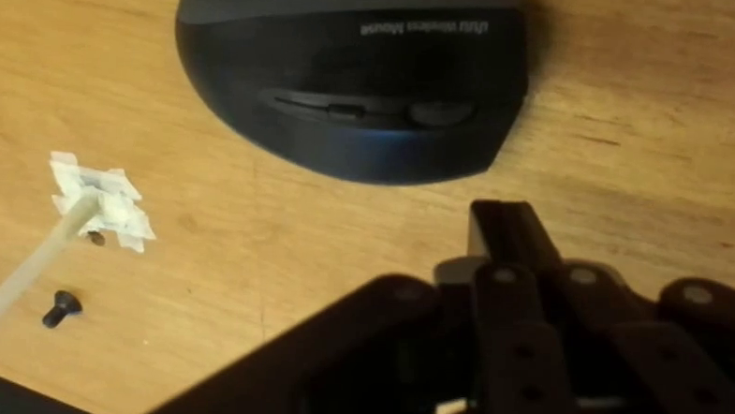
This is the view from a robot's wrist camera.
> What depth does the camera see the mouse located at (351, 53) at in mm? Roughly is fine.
approx. 163 millimetres
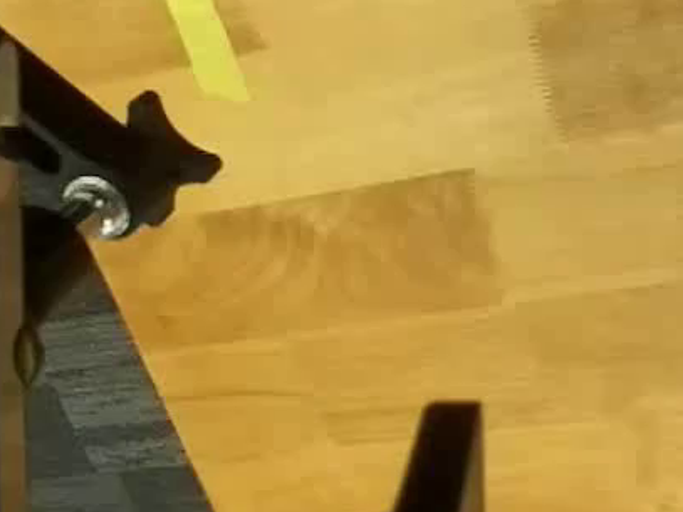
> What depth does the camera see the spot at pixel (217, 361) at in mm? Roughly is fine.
approx. 739 millimetres
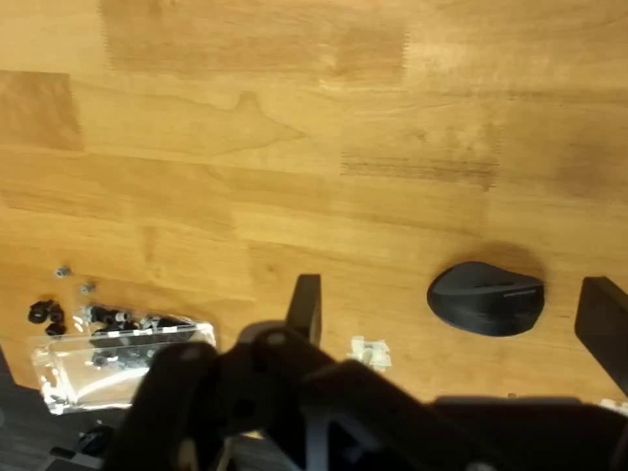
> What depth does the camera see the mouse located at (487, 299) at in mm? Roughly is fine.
approx. 409 millimetres
